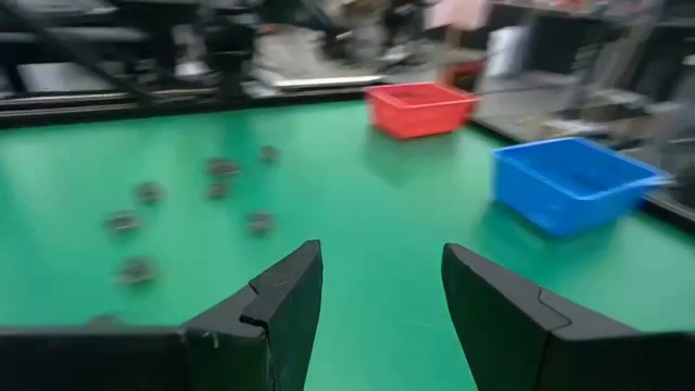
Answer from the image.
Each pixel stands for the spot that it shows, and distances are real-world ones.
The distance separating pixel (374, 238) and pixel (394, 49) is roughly 422.4 cm.
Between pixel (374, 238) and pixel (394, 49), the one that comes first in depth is pixel (374, 238).
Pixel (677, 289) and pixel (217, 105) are 63.8 cm apart.
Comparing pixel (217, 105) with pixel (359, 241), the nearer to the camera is pixel (359, 241).
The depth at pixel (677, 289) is 30.2 cm.
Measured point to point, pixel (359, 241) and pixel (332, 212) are 5.7 cm apart.
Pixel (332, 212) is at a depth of 37.0 cm.
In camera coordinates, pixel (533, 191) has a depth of 36.9 cm.
